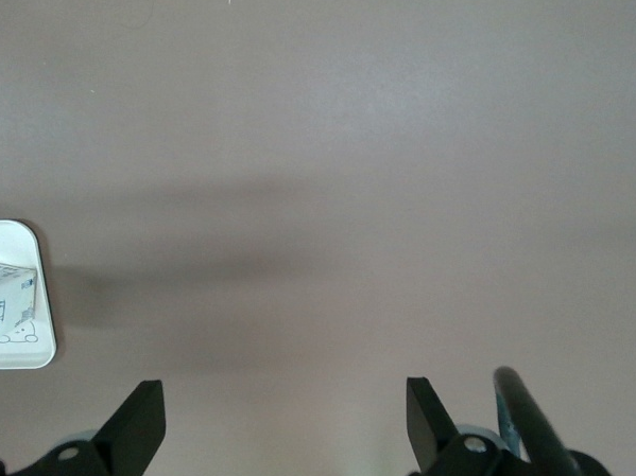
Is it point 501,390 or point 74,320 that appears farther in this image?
point 74,320

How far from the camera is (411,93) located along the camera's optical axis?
50.9 cm

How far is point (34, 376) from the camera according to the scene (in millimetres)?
604

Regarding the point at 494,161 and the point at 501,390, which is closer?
the point at 501,390

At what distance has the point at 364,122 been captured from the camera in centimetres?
51.7

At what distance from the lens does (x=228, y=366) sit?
1.971ft

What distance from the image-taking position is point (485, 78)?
50.4cm

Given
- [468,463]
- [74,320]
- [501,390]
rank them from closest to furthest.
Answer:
1. [468,463]
2. [501,390]
3. [74,320]

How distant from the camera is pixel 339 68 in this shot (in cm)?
50.1

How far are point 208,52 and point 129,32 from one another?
99 millimetres

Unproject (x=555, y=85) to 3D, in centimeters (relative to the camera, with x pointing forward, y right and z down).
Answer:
(50.6, 29.4, -18.9)

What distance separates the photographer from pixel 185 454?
0.639m

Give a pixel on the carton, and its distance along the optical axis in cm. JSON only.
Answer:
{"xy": [2, 298], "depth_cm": 49.9}

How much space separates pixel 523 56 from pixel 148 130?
0.475 m

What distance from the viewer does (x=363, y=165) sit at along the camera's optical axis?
53.0 centimetres

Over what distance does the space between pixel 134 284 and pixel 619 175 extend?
0.666 metres

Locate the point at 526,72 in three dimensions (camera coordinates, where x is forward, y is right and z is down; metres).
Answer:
(0.503, 0.256, -0.204)

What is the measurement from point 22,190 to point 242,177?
29.4cm
